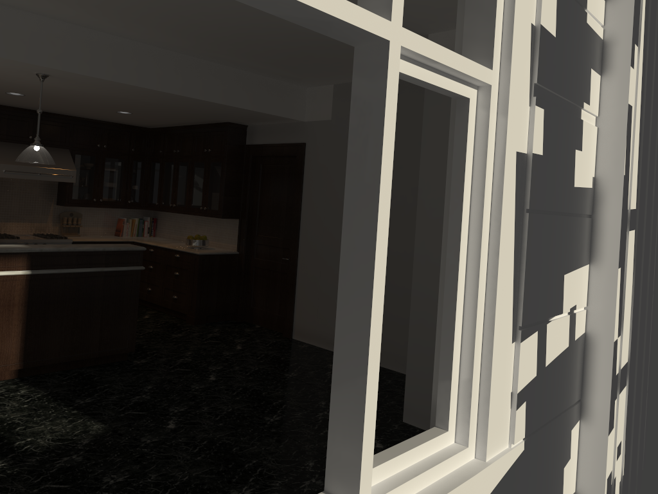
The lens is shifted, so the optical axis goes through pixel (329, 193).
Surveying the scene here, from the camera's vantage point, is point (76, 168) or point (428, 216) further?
point (76, 168)

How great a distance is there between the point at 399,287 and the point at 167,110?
3374 mm

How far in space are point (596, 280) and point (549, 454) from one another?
101 centimetres

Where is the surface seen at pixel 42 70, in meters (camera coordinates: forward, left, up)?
(4.82, 2.44, 1.04)

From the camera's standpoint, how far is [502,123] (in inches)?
96.6

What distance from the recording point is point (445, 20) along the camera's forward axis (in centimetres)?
406

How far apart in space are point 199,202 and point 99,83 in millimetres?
2729

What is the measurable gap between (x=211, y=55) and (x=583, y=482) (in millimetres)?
4604

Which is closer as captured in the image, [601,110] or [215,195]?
[601,110]

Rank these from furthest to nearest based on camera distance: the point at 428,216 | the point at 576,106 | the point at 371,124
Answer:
1. the point at 428,216
2. the point at 576,106
3. the point at 371,124

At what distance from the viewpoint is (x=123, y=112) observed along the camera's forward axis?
7137mm

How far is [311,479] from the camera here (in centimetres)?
336

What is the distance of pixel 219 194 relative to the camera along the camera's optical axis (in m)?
7.41

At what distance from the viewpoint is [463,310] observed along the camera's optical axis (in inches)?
96.5

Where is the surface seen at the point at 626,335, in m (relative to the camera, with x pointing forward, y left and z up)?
(3.43, -1.80, -0.86)

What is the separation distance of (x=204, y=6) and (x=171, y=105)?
2.37m

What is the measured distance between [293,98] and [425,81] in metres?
4.63

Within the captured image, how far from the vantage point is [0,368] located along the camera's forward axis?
15.0 ft

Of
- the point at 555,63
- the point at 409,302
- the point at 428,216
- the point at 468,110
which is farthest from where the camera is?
the point at 409,302

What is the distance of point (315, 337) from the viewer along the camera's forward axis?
649 cm

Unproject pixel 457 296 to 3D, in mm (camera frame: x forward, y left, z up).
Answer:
(2405, -543, -438)

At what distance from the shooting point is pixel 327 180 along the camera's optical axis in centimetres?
650

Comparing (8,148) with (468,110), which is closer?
(468,110)
